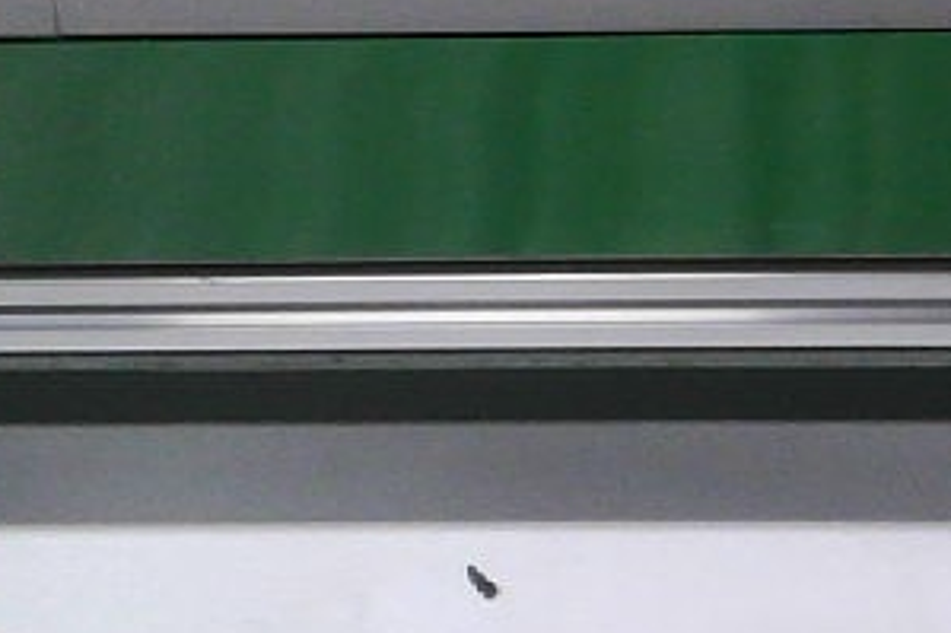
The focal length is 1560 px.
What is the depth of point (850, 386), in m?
0.434
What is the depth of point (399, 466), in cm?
40.4
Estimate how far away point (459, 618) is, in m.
0.352
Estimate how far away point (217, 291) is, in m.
0.371
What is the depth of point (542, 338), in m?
0.372
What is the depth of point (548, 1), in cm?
69.2
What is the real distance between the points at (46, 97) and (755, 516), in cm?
24.2
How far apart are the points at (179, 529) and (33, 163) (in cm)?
10.6
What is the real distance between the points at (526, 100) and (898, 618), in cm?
18.3
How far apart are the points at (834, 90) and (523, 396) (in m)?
0.124
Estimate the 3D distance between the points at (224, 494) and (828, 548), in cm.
15.2
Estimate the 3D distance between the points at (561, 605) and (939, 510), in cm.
9.7
